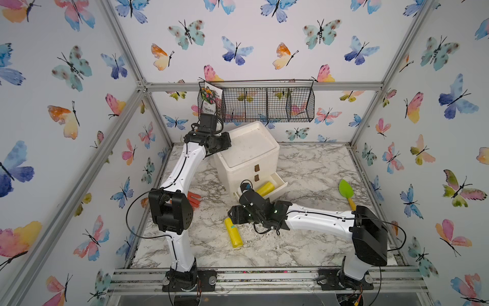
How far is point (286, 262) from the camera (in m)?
0.800
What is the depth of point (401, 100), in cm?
84.8
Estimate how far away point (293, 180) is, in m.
1.062
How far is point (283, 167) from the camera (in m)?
1.118
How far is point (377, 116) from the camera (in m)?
1.052
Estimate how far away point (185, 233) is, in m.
0.554
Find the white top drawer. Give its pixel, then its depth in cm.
(256, 167), 85.5 cm
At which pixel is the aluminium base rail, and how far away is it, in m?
(119, 282), 0.761 m
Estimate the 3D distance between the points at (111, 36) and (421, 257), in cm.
151.5
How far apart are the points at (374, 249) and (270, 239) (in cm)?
49.4
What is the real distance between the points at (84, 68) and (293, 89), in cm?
83.0
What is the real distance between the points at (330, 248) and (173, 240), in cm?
65.1
